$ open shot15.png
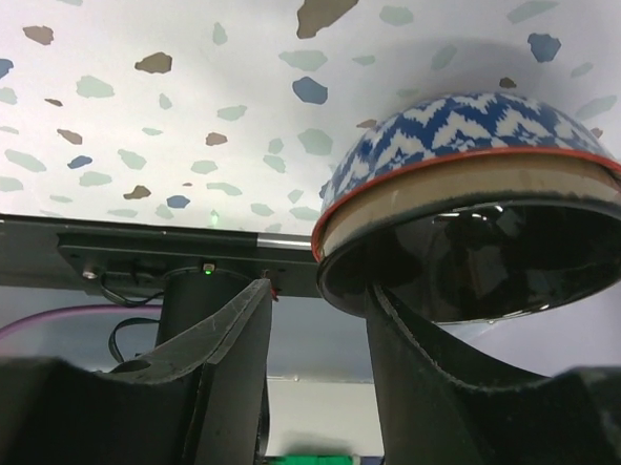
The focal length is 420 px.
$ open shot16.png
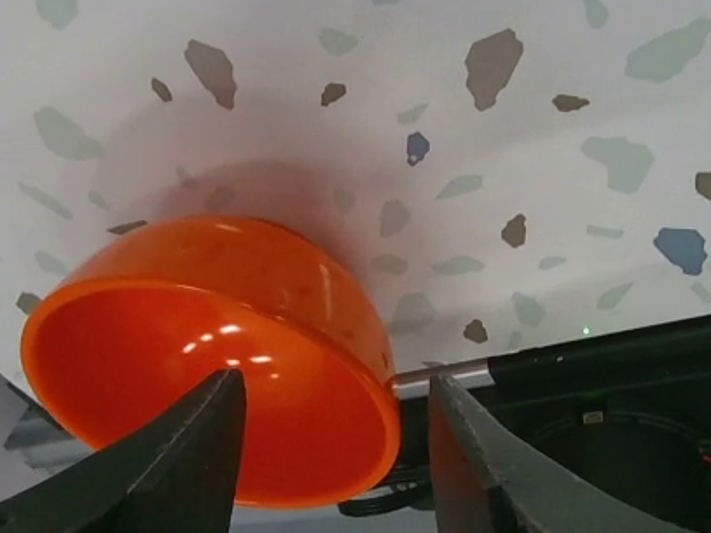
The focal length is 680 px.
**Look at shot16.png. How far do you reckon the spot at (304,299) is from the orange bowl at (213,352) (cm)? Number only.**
8

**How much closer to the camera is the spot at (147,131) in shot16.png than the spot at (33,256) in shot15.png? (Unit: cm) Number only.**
10

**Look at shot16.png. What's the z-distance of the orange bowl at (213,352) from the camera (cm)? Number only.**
24

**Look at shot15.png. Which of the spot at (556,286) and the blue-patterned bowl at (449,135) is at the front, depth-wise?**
blue-patterned bowl at (449,135)

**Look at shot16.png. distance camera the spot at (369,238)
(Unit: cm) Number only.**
22

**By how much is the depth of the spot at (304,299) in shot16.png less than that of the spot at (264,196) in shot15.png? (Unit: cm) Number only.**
6

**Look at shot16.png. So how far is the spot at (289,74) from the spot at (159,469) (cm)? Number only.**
12

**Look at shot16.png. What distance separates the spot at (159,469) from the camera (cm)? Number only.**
9

